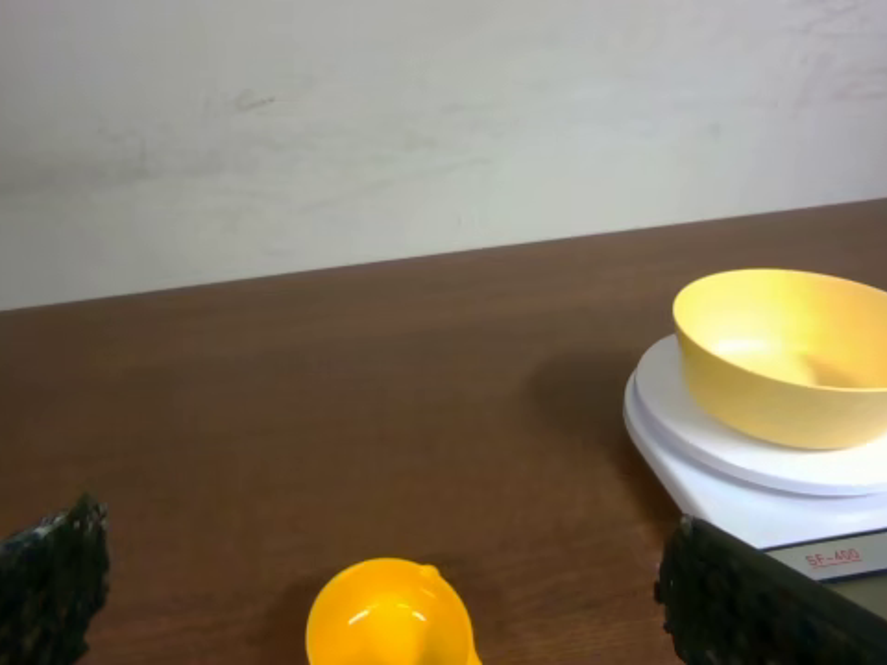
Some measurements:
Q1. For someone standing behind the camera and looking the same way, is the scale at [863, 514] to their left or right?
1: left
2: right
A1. 2

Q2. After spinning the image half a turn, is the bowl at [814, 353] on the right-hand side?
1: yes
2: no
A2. 2

